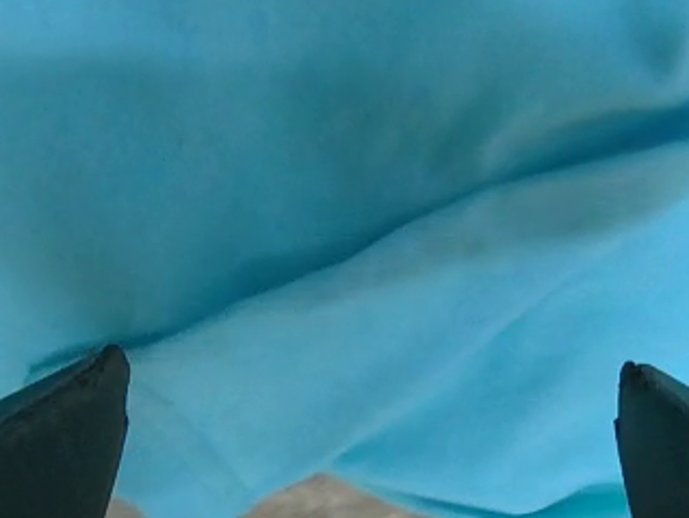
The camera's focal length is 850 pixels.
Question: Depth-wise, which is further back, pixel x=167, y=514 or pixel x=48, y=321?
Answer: pixel x=167, y=514

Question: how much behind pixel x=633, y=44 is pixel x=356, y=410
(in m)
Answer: 0.038

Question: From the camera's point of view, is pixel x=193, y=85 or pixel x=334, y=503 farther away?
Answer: pixel x=334, y=503

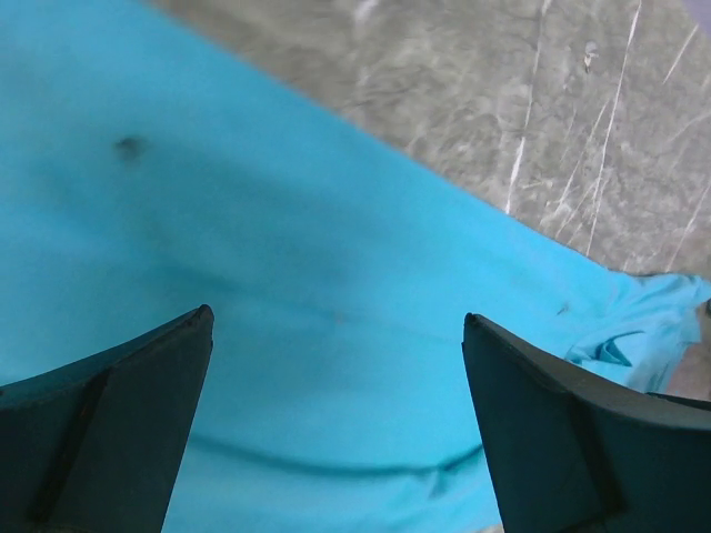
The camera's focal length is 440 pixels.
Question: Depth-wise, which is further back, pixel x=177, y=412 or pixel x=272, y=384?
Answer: pixel x=272, y=384

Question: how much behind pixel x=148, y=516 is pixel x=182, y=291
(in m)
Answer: 0.097

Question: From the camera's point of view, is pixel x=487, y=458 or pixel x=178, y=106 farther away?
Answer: pixel x=178, y=106

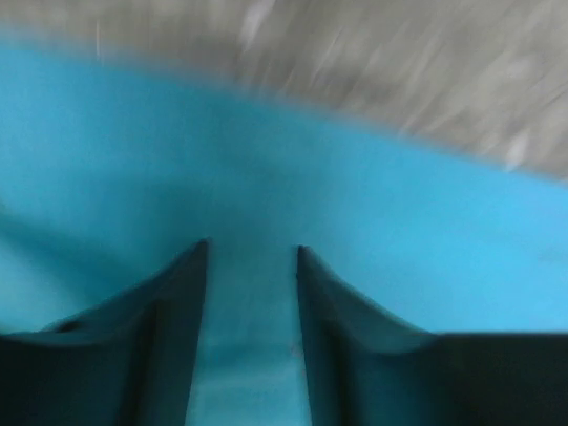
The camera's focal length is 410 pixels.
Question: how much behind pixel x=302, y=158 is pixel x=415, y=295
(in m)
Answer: 0.038

